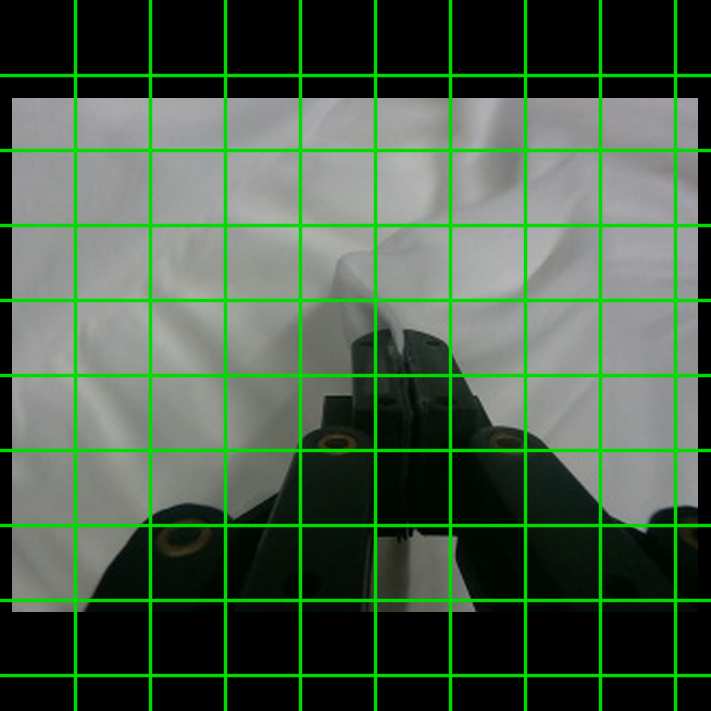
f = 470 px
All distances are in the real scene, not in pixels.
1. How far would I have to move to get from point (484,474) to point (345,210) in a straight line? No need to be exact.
approximately 160 mm
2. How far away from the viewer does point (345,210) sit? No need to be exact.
approximately 204 mm
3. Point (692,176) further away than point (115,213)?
yes
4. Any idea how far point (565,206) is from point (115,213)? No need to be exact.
approximately 194 mm
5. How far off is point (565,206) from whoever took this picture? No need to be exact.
approximately 213 mm
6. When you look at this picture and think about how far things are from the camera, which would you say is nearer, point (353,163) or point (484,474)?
point (484,474)
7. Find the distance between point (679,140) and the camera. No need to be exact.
approximately 227 mm
